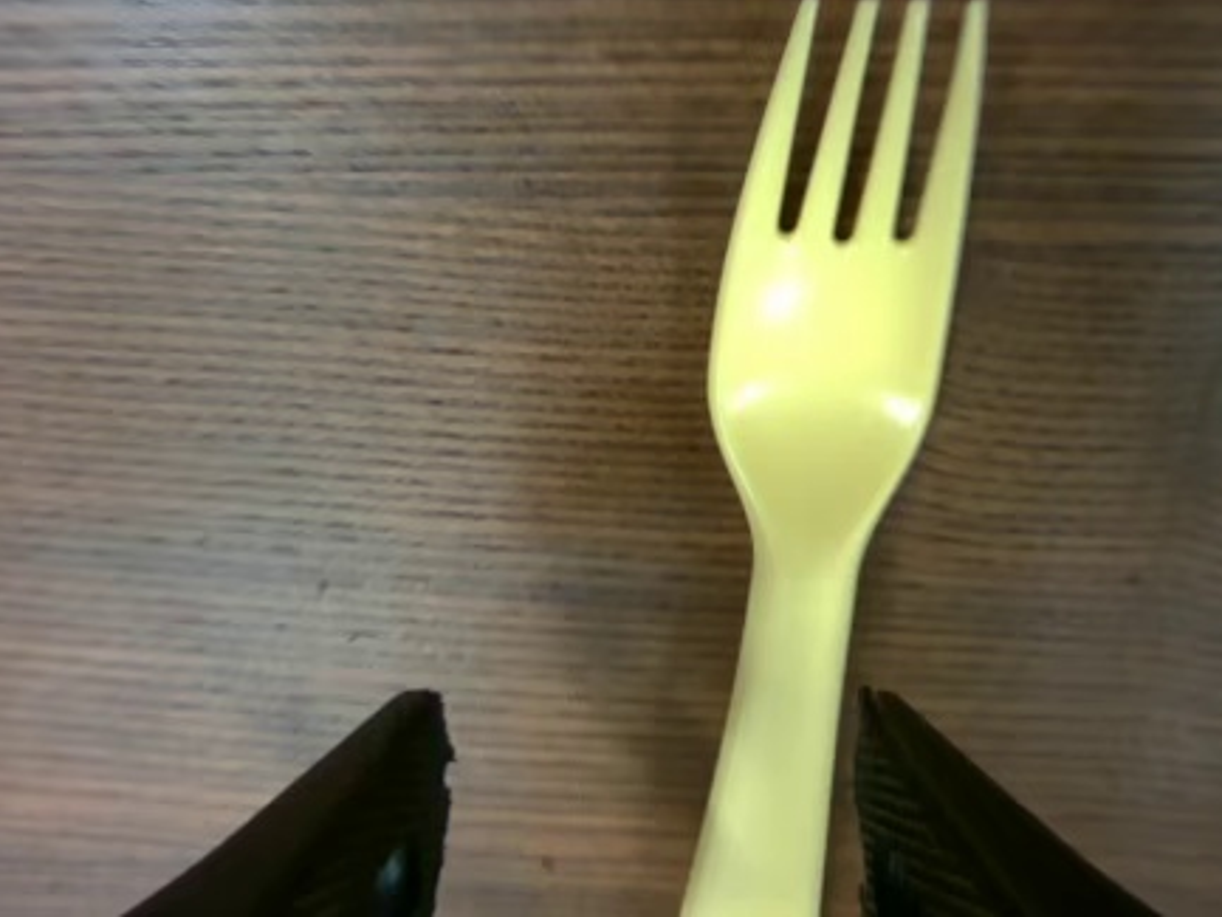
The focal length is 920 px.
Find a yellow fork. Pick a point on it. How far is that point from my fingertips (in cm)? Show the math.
Where the fingertips would meet: at (647, 736), depth ≈ 9.5 cm
Yellow fork: at (833, 308), depth ≈ 10.0 cm
Forward = object depth - fingertip depth = 10.0 - 9.5 = 0.5 cm
Right of the fingertips ≈ 2.0 cm
Down from the fingertips ≈ -4.5 cm
Straight-line distance = √(forward² + right² + down²) = √(0.5² + 2.0² + (-4.5)²) = 4.9 cm
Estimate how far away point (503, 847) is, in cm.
13.5
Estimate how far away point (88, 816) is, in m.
0.135
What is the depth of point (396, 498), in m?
0.115
